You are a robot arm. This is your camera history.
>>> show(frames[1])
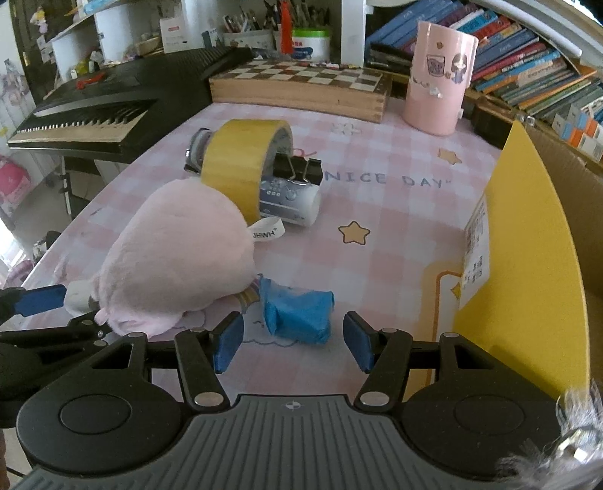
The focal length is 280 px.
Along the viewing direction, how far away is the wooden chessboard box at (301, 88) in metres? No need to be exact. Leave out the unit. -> 0.36
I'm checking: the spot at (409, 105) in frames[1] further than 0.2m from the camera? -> Yes
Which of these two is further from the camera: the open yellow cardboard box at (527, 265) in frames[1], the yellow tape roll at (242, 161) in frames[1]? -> yellow tape roll
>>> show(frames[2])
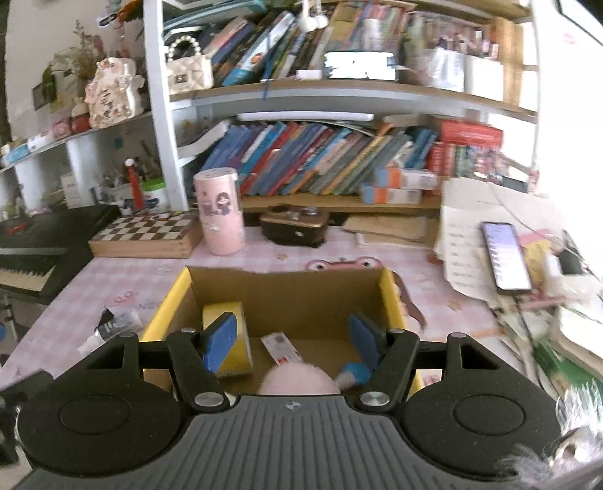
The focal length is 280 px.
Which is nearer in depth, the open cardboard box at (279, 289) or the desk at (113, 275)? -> open cardboard box
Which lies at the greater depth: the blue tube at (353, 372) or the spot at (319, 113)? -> spot at (319, 113)
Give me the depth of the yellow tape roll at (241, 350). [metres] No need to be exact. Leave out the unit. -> 0.28
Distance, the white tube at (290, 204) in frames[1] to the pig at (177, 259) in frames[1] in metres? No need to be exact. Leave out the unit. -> 0.10
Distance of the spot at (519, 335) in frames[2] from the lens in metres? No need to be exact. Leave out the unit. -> 0.30
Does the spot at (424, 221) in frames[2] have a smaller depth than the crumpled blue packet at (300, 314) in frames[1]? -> No
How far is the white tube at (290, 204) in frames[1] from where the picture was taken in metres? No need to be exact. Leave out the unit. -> 0.21
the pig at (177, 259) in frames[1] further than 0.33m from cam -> No
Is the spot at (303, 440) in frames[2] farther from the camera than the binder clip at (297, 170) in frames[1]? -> No
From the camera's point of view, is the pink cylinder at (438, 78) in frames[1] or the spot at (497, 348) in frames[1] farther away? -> pink cylinder at (438, 78) in frames[1]
